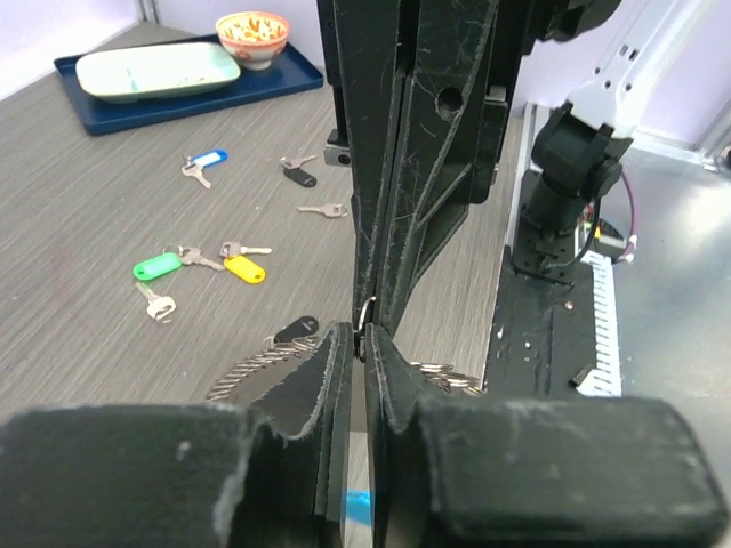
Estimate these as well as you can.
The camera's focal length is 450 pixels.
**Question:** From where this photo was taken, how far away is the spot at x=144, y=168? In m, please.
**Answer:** About 0.547 meters from the camera.

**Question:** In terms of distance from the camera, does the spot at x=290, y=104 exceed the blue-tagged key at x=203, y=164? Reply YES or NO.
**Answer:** YES

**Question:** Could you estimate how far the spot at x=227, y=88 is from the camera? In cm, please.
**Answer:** About 67.6 centimeters from the camera.

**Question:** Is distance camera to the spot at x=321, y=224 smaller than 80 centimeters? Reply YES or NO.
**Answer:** YES

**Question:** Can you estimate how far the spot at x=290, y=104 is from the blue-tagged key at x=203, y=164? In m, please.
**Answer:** About 0.192 meters.

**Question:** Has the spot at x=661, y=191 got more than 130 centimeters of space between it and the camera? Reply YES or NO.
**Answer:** NO

